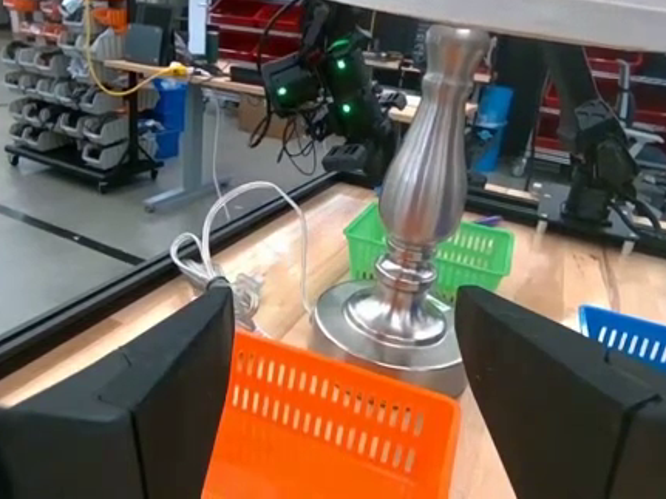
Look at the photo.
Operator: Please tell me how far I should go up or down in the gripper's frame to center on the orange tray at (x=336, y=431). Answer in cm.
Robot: 16.0 centimeters down
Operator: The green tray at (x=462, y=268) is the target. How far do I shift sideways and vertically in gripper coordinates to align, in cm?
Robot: 12.9 centimeters right / 12.9 centimeters down
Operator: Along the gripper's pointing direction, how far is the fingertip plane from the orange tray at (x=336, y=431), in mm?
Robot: 140 millimeters
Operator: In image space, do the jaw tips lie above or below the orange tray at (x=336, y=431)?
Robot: above
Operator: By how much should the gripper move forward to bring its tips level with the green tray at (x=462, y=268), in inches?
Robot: 12.0 inches
